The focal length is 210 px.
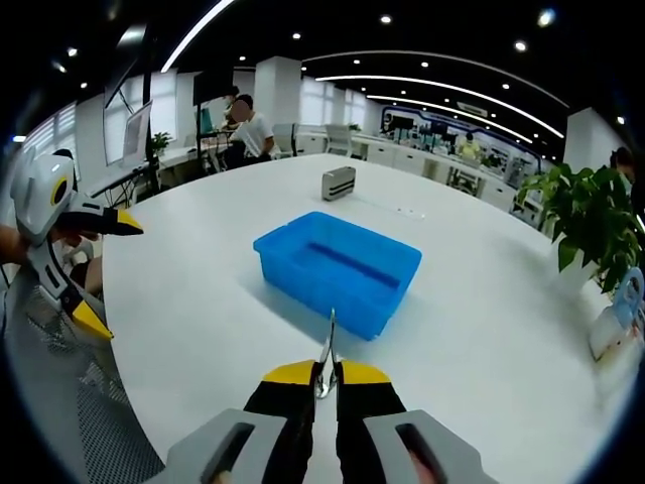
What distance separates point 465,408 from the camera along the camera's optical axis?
131 millimetres

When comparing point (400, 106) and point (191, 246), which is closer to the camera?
point (191, 246)

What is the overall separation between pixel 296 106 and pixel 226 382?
4.059 metres

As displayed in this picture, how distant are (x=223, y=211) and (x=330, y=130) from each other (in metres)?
2.545

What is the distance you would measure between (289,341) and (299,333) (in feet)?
0.045

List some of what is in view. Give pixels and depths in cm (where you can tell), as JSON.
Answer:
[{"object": "tweezers", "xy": [329, 349]}, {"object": "small grey box", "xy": [339, 182], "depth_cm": 48.6}, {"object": "container", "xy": [339, 266], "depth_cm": 29.0}]

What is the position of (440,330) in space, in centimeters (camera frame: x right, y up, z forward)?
(13.5, -8.7, 21.3)

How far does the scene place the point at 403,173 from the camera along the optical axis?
860 millimetres

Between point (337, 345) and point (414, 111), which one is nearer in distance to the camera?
point (337, 345)

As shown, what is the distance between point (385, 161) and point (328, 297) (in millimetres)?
2538

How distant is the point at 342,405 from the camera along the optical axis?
0.063 meters

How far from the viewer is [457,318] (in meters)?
0.228

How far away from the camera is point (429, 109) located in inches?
158.09

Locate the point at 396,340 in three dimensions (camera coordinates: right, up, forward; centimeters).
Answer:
(7.5, -8.9, 20.4)

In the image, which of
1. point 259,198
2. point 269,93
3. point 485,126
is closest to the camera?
point 259,198

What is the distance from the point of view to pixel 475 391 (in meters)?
0.144

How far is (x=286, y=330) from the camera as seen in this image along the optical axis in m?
0.206

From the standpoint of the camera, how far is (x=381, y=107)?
465.0cm
